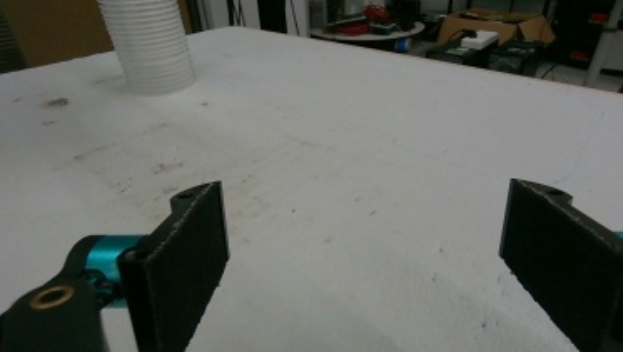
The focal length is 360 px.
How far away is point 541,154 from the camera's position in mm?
243

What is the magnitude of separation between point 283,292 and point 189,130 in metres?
0.192

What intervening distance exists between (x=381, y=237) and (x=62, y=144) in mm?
268

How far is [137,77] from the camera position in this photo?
37.4 centimetres

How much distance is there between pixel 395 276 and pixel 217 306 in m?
0.079

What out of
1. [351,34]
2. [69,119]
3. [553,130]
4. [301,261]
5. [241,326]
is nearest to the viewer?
[241,326]

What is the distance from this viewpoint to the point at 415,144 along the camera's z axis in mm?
264

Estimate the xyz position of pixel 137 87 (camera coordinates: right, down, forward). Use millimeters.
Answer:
(-179, -91, 382)

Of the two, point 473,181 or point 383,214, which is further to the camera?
point 473,181

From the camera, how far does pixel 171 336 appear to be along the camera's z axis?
0.234 ft

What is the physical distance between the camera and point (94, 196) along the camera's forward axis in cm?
23.1

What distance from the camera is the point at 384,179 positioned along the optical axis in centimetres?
22.9

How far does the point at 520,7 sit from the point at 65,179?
120.35 inches

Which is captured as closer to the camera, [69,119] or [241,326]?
[241,326]

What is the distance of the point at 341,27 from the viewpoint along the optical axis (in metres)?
2.769

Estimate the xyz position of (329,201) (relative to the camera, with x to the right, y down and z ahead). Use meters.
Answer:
(0.011, 0.015, 0.213)

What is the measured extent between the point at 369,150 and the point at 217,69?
27.2 centimetres

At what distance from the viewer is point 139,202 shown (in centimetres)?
22.3

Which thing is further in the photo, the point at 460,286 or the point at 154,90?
the point at 154,90

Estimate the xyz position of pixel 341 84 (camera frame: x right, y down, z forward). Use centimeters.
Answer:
(3.2, -9.6, 38.2)

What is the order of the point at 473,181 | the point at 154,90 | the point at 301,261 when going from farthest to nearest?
1. the point at 154,90
2. the point at 473,181
3. the point at 301,261

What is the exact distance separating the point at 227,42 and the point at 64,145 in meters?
0.334

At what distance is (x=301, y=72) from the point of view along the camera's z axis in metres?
0.422
